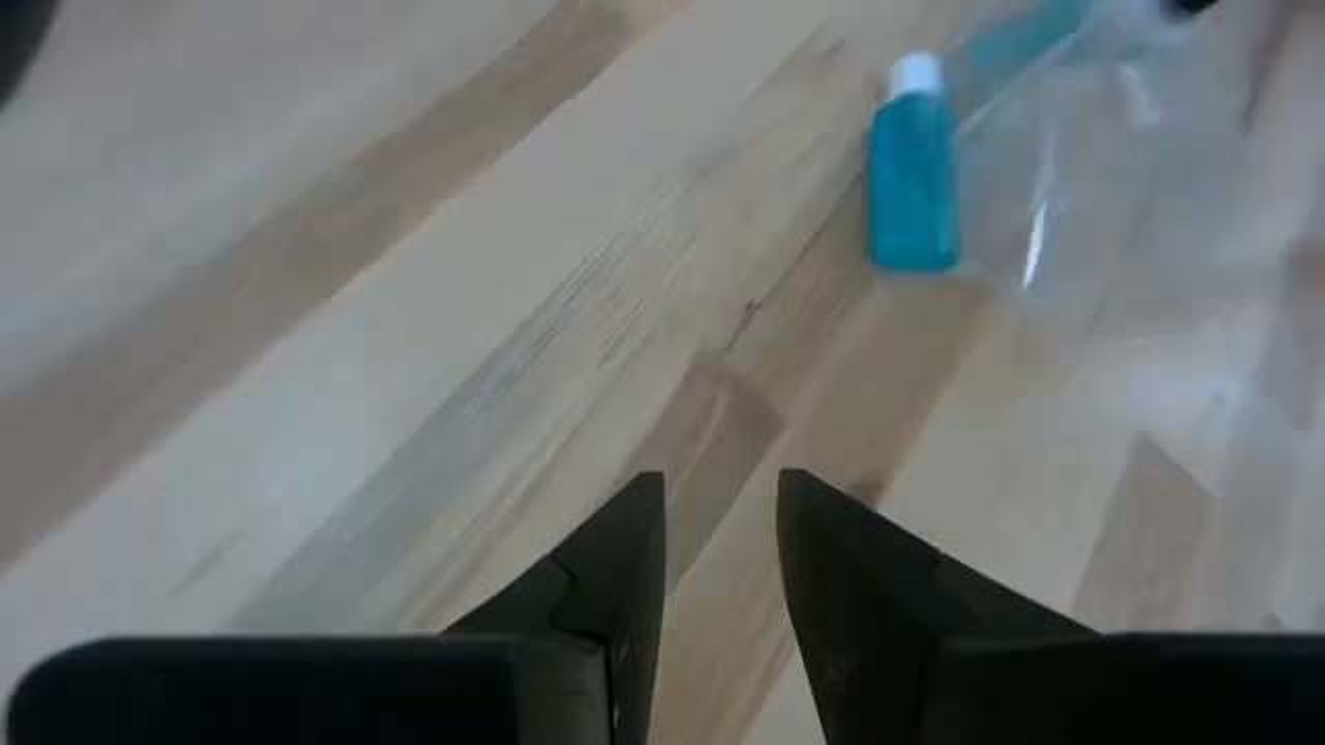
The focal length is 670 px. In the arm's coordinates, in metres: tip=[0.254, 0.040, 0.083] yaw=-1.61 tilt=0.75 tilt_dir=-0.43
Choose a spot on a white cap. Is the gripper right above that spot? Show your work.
White cap: at (918, 71)
Where the gripper would land: (592, 546)
Error right in the picture ~ 0.122 m
Error up in the picture ~ 0.189 m
Picture right, in the arm's axes = (cos(yaw), sin(yaw)) = (cos(-1.61), sin(-1.61)) = (-0.039, -0.999)
Picture up, in the arm's axes = (-sin(yaw), cos(yaw)) = (0.999, -0.039)
Move = error right * picture right + error up * picture up = 0.122 * (-0.039, -0.999) + 0.189 * (0.999, -0.039) = (0.184, -0.129) m
New position = tip + move = (0.254, 0.040) + (0.184, -0.129) = (0.438, -0.089) m
Length of the move = sqrt(0.184**2 + (-0.129)**2) = 0.225 m
Lined up (within 0.02 m)? 0.225 >= 0.02, so no
